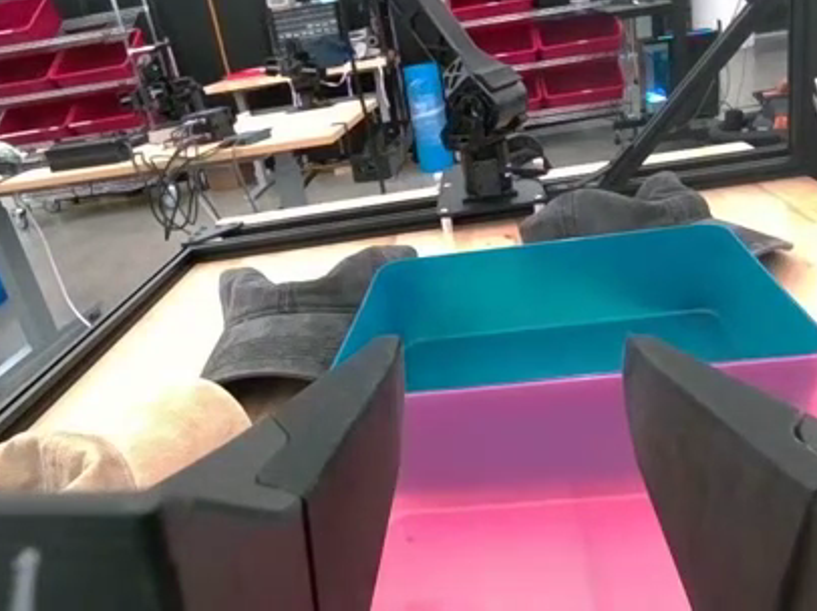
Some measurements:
Need the left-right offset of the tan hat seen at (71, 461) wrt the fingertips. Report lengths in metres. Just the number. Use signs: + is left.
=> 0.225
How far is the tan hat seen at (71, 461) beyond where the jaws currently end, along the gripper axis (metres)? Just the number.
=> 0.200
I need the approach-axis distance from the fingertips to the dark hat seen at (282, 320). Report lengths in metres. Just the number.
=> 0.353
